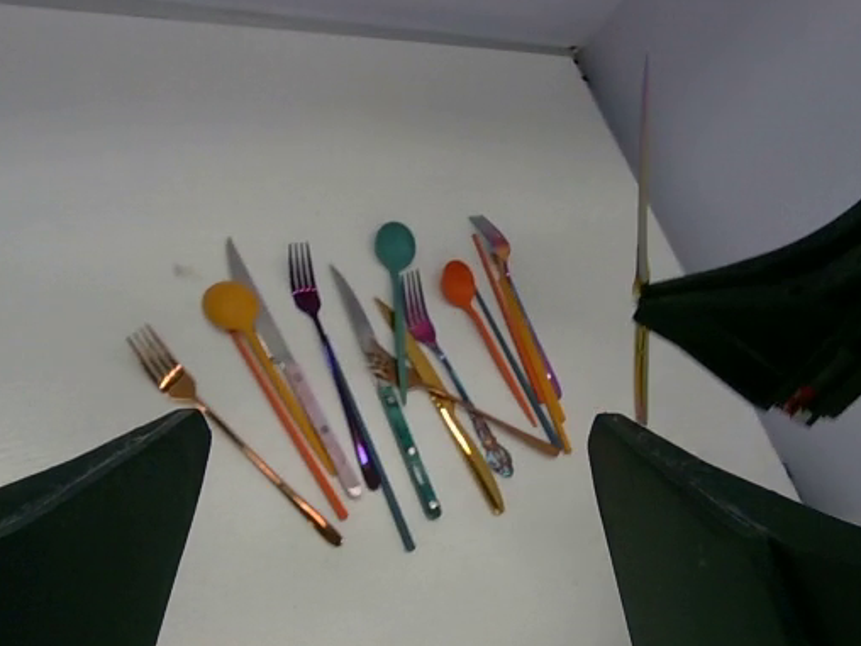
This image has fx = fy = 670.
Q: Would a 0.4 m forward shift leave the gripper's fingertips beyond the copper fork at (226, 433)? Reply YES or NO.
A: YES
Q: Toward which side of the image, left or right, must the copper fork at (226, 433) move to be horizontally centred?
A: right
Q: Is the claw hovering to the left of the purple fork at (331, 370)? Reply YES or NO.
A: NO
